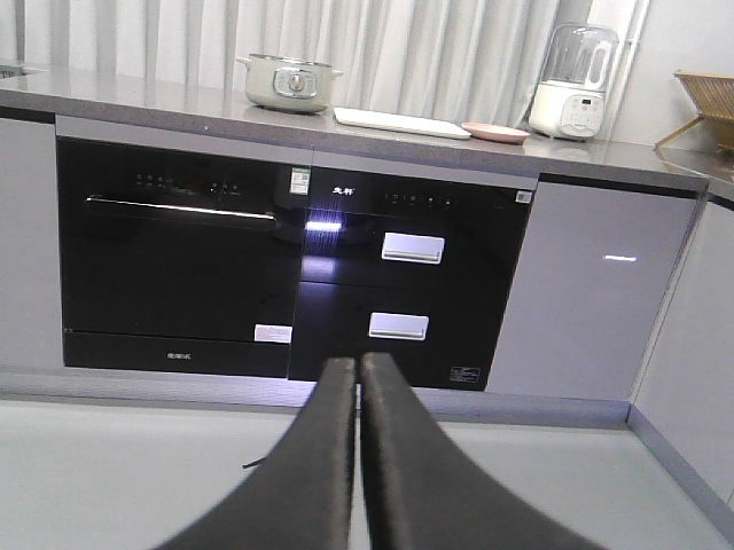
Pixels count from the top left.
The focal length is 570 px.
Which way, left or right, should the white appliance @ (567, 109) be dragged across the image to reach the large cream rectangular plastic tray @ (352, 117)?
Left
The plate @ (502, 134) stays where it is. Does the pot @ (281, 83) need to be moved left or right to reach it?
Right
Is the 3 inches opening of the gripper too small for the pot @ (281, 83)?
Yes
